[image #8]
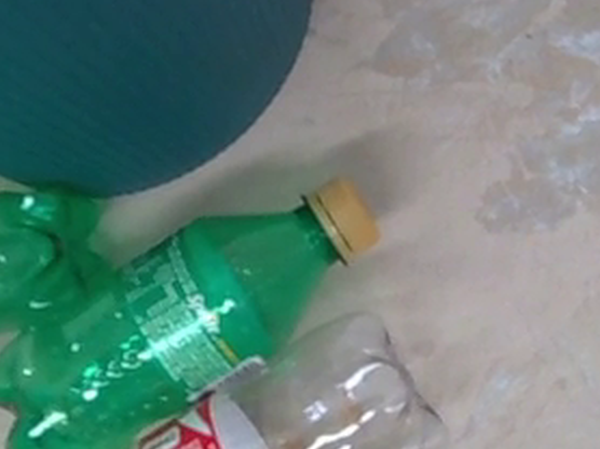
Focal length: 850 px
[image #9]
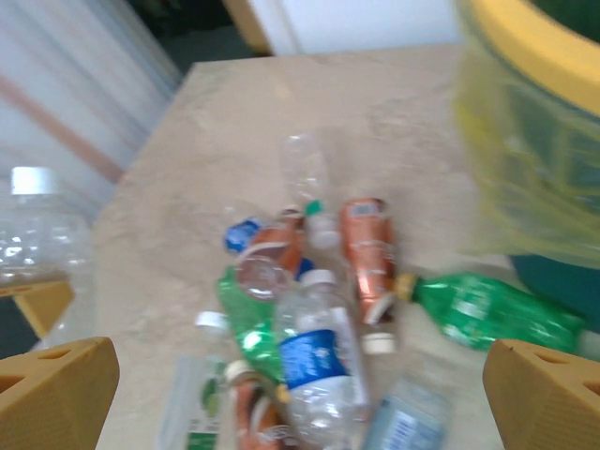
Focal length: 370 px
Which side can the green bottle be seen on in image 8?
left
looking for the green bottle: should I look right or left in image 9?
right
